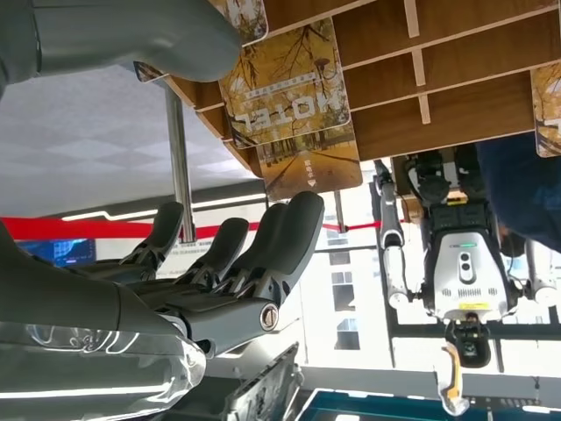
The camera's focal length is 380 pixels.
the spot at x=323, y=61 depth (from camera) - 6.4in
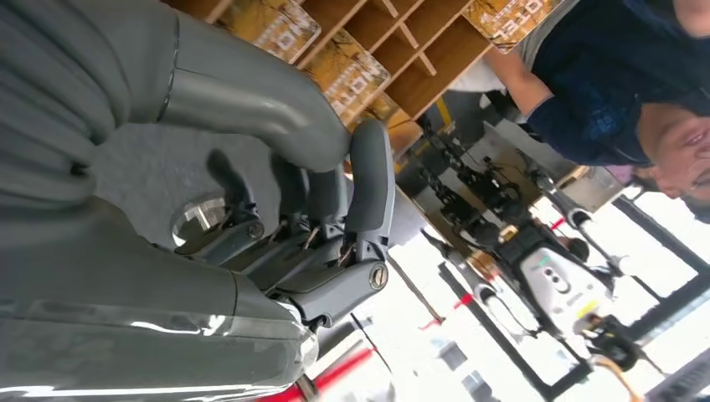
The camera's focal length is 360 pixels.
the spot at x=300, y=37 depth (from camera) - 7.9in
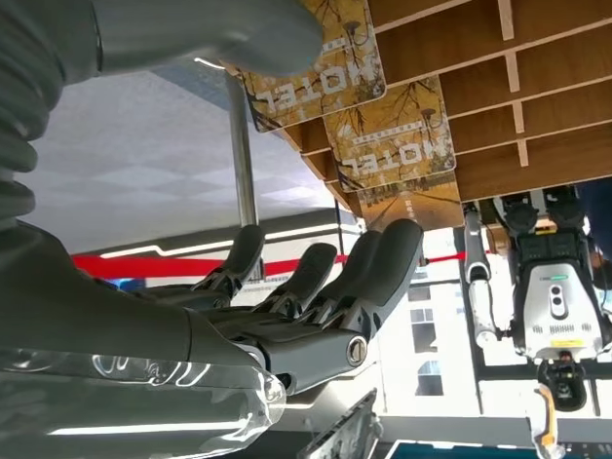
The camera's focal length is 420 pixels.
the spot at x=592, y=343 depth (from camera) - 65.7in
